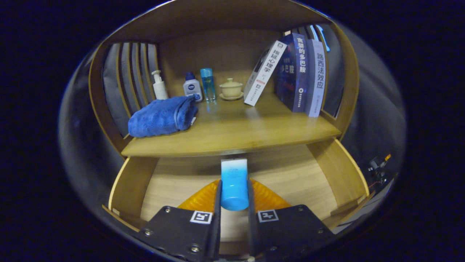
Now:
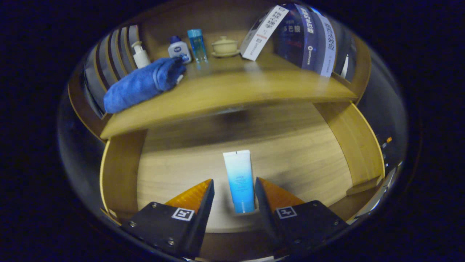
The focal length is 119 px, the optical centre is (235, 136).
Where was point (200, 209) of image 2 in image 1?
on the gripper
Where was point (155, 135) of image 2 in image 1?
[166, 161]
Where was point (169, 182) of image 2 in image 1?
[176, 200]
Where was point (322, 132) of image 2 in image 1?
[308, 167]
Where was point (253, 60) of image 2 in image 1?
[253, 106]
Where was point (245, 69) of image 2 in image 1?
[246, 115]
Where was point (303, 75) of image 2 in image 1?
[293, 119]
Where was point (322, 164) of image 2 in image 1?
[306, 193]
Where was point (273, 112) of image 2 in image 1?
[267, 151]
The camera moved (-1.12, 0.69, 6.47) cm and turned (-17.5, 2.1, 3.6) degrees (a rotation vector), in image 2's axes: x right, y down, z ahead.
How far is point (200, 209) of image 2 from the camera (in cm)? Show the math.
In image 1: it moves with the camera, so can't triangulate
Depth: about 7.6 cm
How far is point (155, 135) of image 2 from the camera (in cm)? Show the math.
In image 1: (166, 161)
Lens distortion: too large to triangulate
Depth: about 26.7 cm
